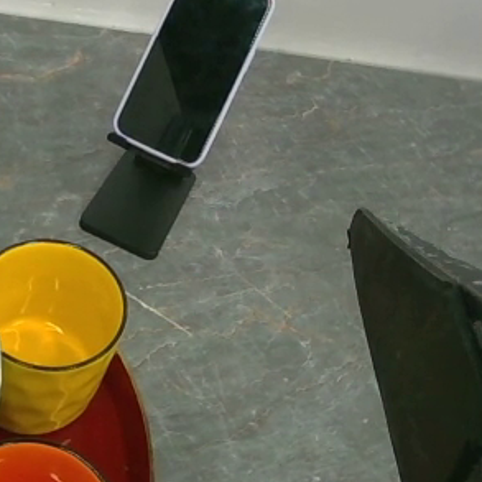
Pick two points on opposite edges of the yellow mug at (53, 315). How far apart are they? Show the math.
Real size ≈ 10.6 cm
Edge pixels: (41, 241), (70, 419)
Apparent size = √((70 − 41)² + (419 − 241)²) = 180 px
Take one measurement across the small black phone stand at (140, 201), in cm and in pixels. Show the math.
Real size ≈ 6.9 cm
Edge pixels: (102, 184), (176, 217)
Apparent size = √((176 − 102)² + (217 − 184)²) = 81 px
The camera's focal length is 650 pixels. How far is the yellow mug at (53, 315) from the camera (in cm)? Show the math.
Depth = focal length × real size / apparent size = 650 × 10.6 / 180 = 38.3 cm
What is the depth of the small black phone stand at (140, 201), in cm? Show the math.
Depth = focal length × real size / apparent size = 650 × 6.9 / 81 = 55.4 cm
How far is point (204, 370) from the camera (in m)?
0.46
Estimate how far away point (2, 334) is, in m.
0.42
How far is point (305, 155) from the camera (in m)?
0.68
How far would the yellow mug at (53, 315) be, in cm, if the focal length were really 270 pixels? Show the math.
Depth = focal length × real size / apparent size = 270 × 10.6 / 180 = 15.9 cm
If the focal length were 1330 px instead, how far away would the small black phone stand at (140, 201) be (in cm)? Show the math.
Depth = focal length × real size / apparent size = 1330 × 6.9 / 81 = 113.3 cm
